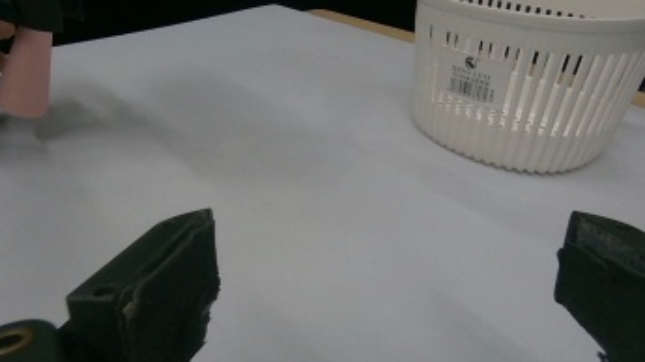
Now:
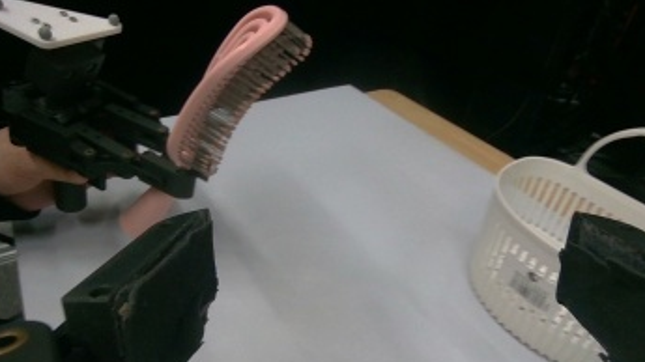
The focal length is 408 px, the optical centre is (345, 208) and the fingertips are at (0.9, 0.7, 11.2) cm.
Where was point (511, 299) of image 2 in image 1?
[454, 109]
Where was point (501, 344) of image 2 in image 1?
[454, 166]
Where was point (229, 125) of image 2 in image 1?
out of view
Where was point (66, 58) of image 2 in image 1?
out of view
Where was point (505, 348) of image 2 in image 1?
[459, 169]
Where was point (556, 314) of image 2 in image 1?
[503, 101]
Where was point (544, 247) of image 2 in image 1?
[478, 14]
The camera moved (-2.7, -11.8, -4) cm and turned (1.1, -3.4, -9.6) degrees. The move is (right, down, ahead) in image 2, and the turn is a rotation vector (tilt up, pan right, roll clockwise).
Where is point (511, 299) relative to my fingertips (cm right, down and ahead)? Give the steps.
In image 1: (454, 109)
Lens distortion: small
Without the rotation = (454, 109) rotated by (-1.1, 3.4, 9.6) degrees = (494, 137)
Shift in y = 137 − 299 = -162 px
Pixels from centre = 137 − 208 = -71 px
Depth = (focal length × move down − pixels from centre × move ahead) / shift = (408 × (-11.8) − (-71) × (-4)) / (-162) = (-4814.4 − 284) / (-162) = -5098.4 / (-162) = 31.5 cm
Right of the camera ≈ 12.9 cm
Down from the camera ≈ 7.1 cm
From the fingertips = (right, down, depth) − fingertips = (12.9, 7.1, 31.5) − (0.9, 0.7, 11.2) = (12.0, 6.4, 20.3) cm
Between the fingers? no
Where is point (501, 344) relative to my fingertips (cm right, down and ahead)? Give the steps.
In image 1: (454, 166)
Lens distortion: small
Without the rotation = (454, 166) rotated by (-1.1, 3.4, 9.6) degrees = (485, 194)
Shift in y = 194 − 344 = -150 px
Pixels from centre = 194 − 208 = -14 px
Depth = (focal length × move down − pixels from centre × move ahead) / shift = (408 × (-11.8) − (-14) × (-4)) / (-150) = (-4814.4 − 56) / (-150) = -4870.4 / (-150) = 32.5 cm
Right of the camera ≈ 12.6 cm
Down from the camera ≈ 10.9 cm
From the fingertips = (right, down, depth) − fingertips = (12.6, 10.9, 32.5) − (0.9, 0.7, 11.2) = (11.7, 10.2, 21.3) cm
Between the fingers? no
